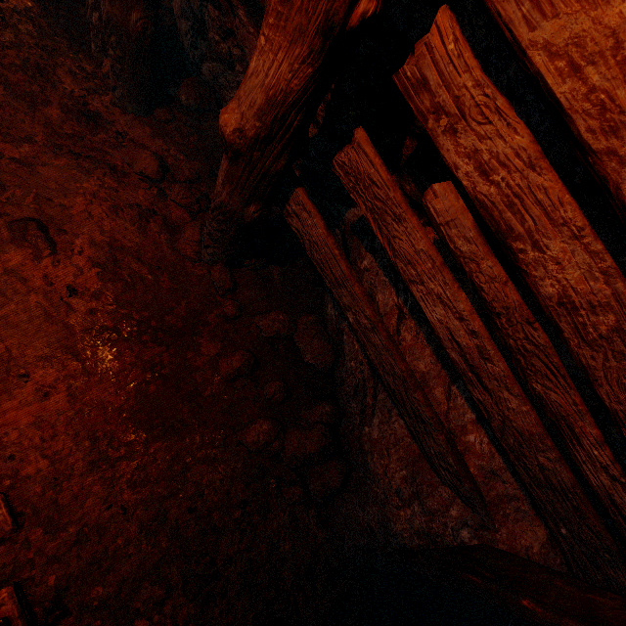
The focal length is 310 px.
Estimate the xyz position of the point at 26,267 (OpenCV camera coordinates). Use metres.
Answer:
(-1.76, -0.28, 1.92)

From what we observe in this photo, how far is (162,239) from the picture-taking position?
2.48 meters

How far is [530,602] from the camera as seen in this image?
1.40m

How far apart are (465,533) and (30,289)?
296cm

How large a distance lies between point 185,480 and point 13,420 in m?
0.99

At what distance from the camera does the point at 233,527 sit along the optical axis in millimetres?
2051

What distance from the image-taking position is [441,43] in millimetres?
1076

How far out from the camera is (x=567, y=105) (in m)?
0.89

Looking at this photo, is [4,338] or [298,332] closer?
[4,338]

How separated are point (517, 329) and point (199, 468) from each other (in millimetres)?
2032

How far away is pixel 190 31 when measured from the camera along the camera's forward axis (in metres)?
2.94

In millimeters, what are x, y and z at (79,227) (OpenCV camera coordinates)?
(-1597, -586, 2143)

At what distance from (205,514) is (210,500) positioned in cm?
8

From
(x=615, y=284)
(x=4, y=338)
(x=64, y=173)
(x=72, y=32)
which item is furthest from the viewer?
(x=72, y=32)

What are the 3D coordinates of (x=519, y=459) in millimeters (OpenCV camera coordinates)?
(968, 684, 1464)

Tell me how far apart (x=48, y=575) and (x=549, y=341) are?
2575 millimetres

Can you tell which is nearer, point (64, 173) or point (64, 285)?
point (64, 285)

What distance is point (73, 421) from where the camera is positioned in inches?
69.9

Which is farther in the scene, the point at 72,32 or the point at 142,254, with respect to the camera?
the point at 72,32

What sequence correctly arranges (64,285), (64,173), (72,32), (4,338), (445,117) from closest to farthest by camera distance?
(445,117) < (4,338) < (64,285) < (64,173) < (72,32)

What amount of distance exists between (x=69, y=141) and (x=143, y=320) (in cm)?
163

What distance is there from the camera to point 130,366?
200cm

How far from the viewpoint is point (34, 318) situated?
183 centimetres
